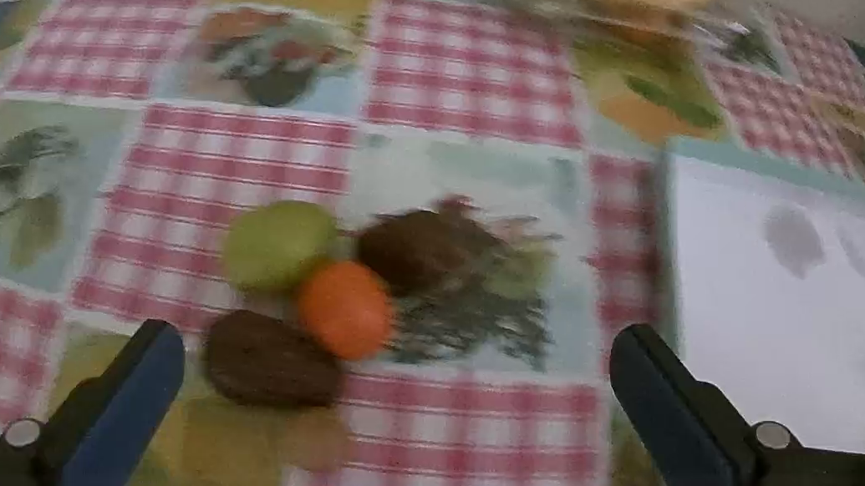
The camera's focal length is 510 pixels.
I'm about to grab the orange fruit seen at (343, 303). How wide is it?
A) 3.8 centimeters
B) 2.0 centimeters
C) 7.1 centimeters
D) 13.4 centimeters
A) 3.8 centimeters
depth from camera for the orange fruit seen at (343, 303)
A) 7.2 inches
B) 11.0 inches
A) 7.2 inches
